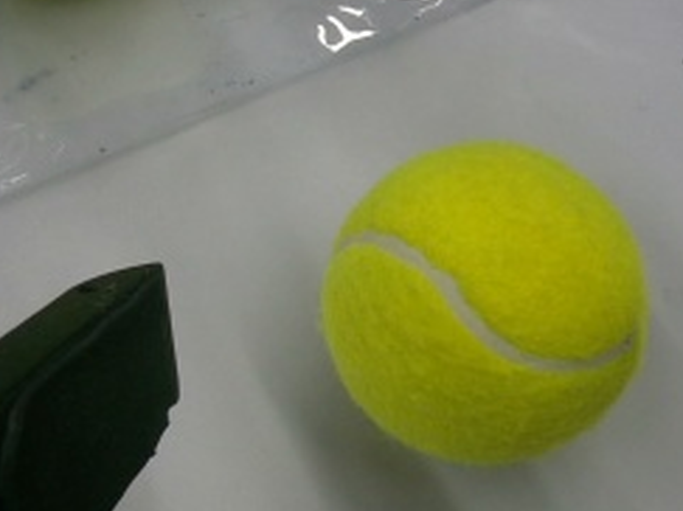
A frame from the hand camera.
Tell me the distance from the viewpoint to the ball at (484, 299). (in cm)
9.8

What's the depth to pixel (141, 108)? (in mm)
190

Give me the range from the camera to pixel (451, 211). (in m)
0.104

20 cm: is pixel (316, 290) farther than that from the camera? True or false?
False.

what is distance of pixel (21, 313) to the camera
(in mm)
166

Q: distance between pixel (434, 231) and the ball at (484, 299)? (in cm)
1.4

